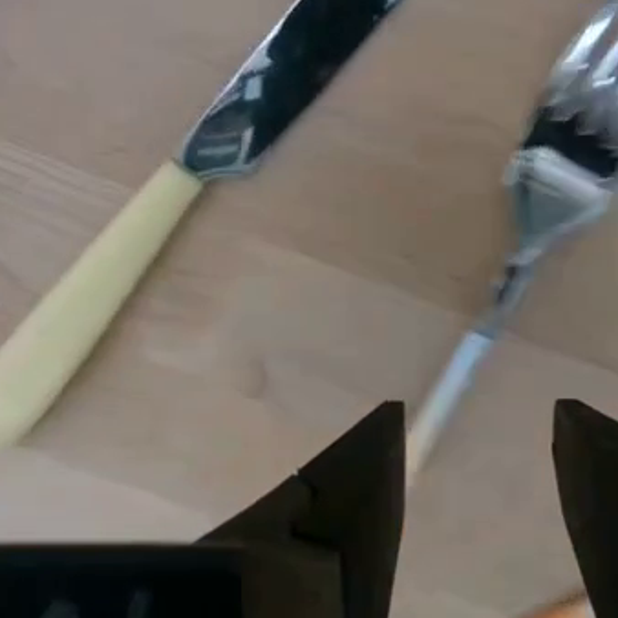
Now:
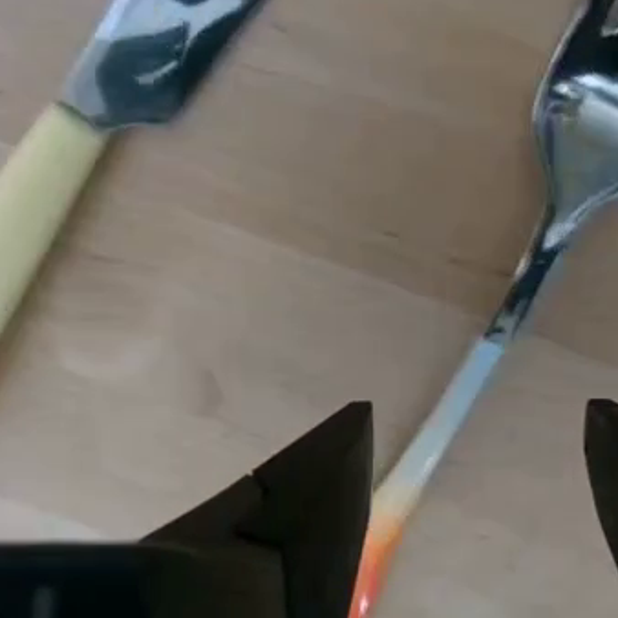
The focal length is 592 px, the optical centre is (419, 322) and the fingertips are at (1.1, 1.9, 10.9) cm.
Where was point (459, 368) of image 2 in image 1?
[453, 356]
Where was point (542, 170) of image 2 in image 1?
[513, 213]
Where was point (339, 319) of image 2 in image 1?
[365, 319]
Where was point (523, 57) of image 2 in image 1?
[496, 132]
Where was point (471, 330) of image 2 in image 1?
[461, 326]
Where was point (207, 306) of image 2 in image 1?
[265, 309]
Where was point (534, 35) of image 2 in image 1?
[505, 116]
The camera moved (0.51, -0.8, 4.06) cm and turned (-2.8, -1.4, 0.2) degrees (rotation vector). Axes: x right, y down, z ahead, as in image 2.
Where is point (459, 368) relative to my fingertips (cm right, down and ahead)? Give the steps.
Match in image 1: (453, 356)
Lens distortion: small
Without the rotation = (453, 356) rotated by (2.8, 1.4, -0.2) degrees = (468, 327)
Disparity in y = 327 − 368 = -41 px
Pixels from centre = 327 − 322 = 5 px
Depth = (focal length × move down − pixels from centre × move ahead) ÷ disparity = (592 × (-0.8) − 5 × 4.06) ÷ (-41) = (-473.6 − 20.3) ÷ (-41) = -493.9 ÷ (-41) = 12.0 cm
Right of the camera = (x − centre x) × depth ÷ focal length = (459 − 419) × 12.0 ÷ 592 = 0.8 cm
Down from the camera = (y − centre y) × depth ÷ focal length = (368 − 322) × 12.0 ÷ 592 = 0.9 cm
Offset = (right, down, depth) − fingertips = (0.8, 0.9, 12.0) − (1.1, 1.9, 10.9) = (-0.3, -1.0, 1.1) cm
If I closed now, would that point be between the fingertips? maybe
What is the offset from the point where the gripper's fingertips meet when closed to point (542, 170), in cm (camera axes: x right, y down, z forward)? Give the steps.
Match in image 1: (513, 213)
Lens distortion: small, but the point shifts too little to triangulate reliably
Depth ≈ 10.3 cm
Right of the camera = (x − centre x) × depth ÷ focal length = (542 − 419) × 10.3 ÷ 592 = 2.1 cm
Down from the camera = (y − centre y) × depth ÷ focal length = (170 − 322) × 10.3 ÷ 592 = -2.6 cm
Offset = (right, down, depth) − fingertips = (2.1, -2.6, 10.3) − (1.1, 1.9, 10.9) = (1.0, -4.5, -0.6) cm
If I closed now, would that point be between the fingertips? no
